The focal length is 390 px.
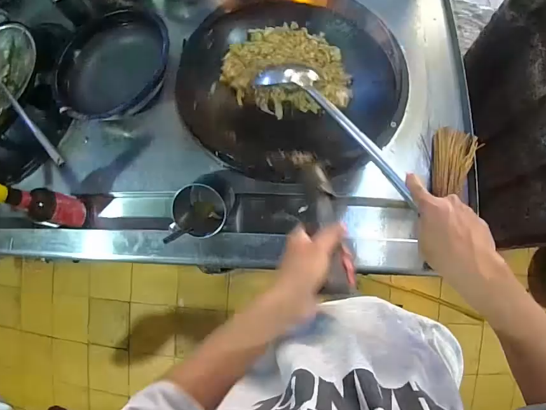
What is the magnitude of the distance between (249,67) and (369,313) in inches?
18.33

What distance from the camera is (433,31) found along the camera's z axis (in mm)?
779

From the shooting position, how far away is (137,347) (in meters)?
1.325

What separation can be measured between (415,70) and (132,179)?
2.109ft

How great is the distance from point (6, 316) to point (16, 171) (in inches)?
41.86

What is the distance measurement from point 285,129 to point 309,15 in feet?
0.774

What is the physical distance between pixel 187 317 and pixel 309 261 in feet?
3.457

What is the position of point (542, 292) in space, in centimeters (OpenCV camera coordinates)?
(99.2, 27.6, 115.7)

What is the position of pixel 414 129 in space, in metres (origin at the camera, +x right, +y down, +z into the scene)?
(0.286, -0.160, 0.755)

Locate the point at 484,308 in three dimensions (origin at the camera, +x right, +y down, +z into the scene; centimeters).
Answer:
(21.3, 9.6, 34.0)

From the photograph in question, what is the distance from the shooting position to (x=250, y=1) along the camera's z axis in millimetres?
676

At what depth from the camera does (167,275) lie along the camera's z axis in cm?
138.8

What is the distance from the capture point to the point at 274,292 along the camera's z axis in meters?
0.404

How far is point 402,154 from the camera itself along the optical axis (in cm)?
74.6

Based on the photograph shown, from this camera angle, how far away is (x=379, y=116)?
2.179ft

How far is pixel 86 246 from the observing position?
74.8 centimetres

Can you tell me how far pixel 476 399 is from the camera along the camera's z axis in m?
1.199
